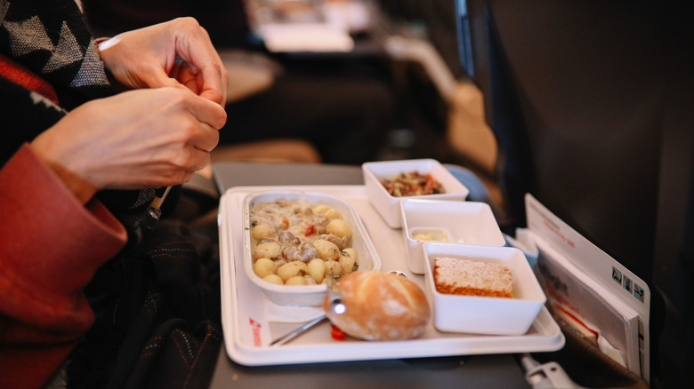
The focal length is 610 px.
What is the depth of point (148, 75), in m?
0.592
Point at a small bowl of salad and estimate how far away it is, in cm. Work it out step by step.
Position in the image: (408, 185)
Edges: (365, 187), (464, 186)
Apparent span = sqrt((464 - 365)^2 + (187 - 186)^2) = 99 px
Actual span: about 11.5 cm
Depth = focal length * actual span / apparent span = 610 * 11.5 / 99 = 70.9 cm
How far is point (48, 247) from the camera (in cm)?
43.7
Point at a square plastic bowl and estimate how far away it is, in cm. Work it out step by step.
Position in the image: (485, 305)
Edges: (424, 281), (542, 305)
Apparent span = sqrt((542 - 424)^2 + (305 - 281)^2) = 120 px
Actual span: about 9.8 cm
Depth = focal length * actual span / apparent span = 610 * 9.8 / 120 = 49.8 cm
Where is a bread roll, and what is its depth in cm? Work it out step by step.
Position in the image: (380, 306)
Edges: (325, 300), (431, 313)
Apparent span = sqrt((431 - 325)^2 + (313 - 300)^2) = 107 px
Actual span: about 8.4 cm
Depth = focal length * actual span / apparent span = 610 * 8.4 / 107 = 47.9 cm
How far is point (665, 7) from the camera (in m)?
0.458
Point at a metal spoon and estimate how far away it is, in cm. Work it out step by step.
Position in the image: (323, 318)
Edges: (270, 345), (398, 270)
Apparent span = sqrt((398 - 270)^2 + (345 - 270)^2) = 148 px
Actual span: about 11.9 cm
Depth = focal length * actual span / apparent span = 610 * 11.9 / 148 = 49.0 cm
